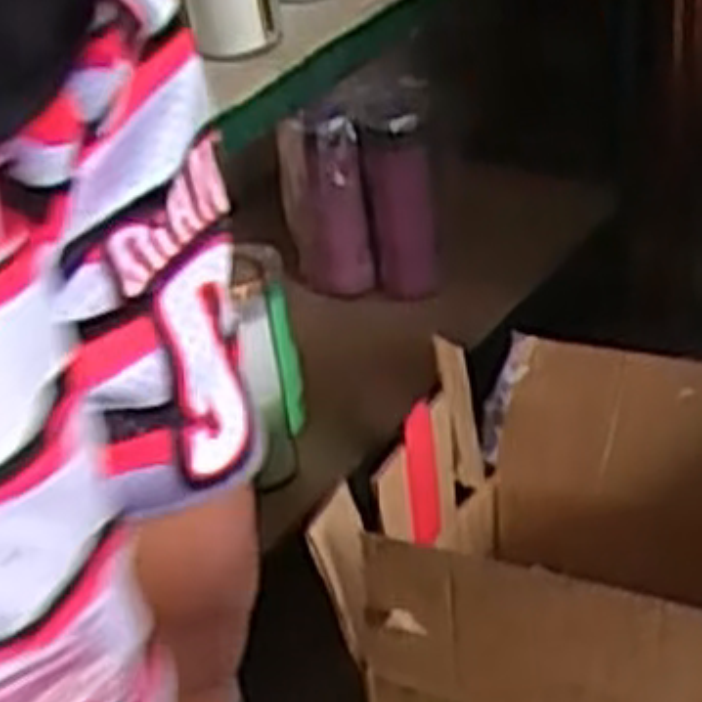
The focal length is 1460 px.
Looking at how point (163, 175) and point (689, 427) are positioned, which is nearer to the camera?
point (163, 175)

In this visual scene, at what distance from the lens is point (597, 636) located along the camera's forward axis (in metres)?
0.998

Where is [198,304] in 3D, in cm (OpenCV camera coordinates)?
(-6.8, -2.1, 65.2)

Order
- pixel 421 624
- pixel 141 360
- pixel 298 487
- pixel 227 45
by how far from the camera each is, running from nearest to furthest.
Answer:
pixel 141 360
pixel 421 624
pixel 227 45
pixel 298 487

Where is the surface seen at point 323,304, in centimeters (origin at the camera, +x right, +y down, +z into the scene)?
(-3.2, -5.6, 175.2)

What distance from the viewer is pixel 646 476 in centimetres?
130.1

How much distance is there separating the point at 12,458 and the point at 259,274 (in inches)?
34.45

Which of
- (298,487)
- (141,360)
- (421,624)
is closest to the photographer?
(141,360)

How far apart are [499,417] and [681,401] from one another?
173mm

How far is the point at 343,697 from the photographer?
1.323m

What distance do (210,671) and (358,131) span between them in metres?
0.929

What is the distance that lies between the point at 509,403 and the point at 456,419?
0.295 feet

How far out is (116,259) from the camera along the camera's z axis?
60.4 cm

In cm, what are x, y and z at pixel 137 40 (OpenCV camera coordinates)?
(-8.5, -12.4, 59.6)

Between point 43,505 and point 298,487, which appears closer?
point 43,505

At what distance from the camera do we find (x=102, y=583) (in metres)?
0.489

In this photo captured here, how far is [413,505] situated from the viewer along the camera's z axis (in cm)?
116.4

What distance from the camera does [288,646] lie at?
1.296 meters

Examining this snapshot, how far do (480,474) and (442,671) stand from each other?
27.0 centimetres

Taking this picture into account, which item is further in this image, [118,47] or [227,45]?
[227,45]

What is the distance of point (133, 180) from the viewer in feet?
1.931

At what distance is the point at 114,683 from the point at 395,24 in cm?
84.2

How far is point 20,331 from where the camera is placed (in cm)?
43.0
